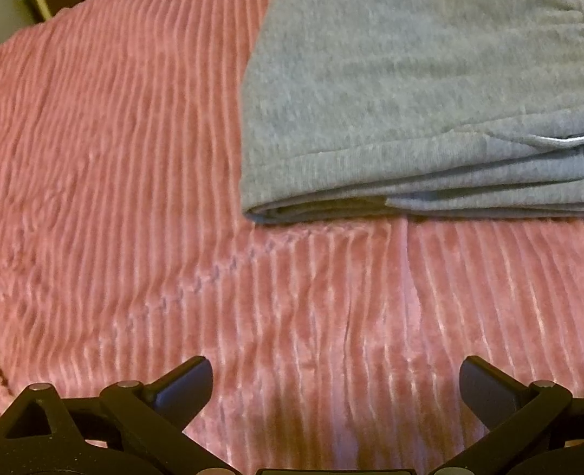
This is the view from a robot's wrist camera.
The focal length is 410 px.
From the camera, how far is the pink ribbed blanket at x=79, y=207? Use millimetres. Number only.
323
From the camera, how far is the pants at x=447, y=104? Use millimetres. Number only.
230
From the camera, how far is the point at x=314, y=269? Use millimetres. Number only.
255
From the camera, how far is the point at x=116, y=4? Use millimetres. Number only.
452
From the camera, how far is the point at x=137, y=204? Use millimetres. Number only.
308
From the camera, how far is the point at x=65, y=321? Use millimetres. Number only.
275
